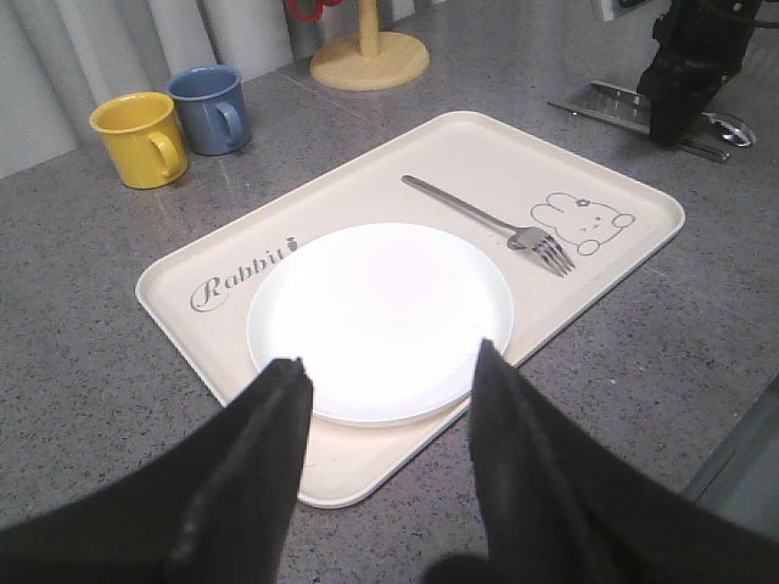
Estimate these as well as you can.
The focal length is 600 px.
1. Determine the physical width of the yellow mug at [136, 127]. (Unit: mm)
63 mm
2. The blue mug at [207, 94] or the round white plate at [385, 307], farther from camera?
the blue mug
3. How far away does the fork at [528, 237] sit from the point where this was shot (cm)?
48.1 cm
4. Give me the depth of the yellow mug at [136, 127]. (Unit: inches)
23.0 in
